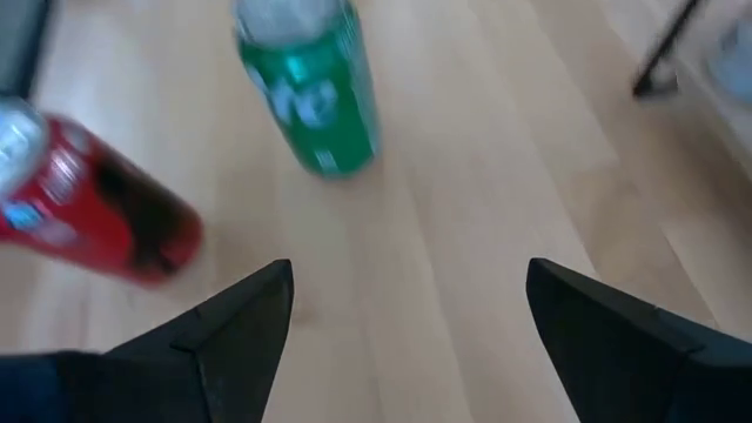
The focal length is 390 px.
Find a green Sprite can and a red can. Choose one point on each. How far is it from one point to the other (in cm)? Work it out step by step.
Green Sprite can: at (301, 48), depth ≈ 17.4 cm
Red can: at (89, 212), depth ≈ 17.7 cm
Gap in the image plane ≈ 12.4 cm
Depth gap = 17.7 − 17.4 = 0.3 cm
Total distance = √(gap in the image plane² + depth gap²) = √(12.4² + 0.3²) = 12.4 cm
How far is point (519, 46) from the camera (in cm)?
30.5
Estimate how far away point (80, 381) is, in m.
0.04
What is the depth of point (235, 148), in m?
0.30
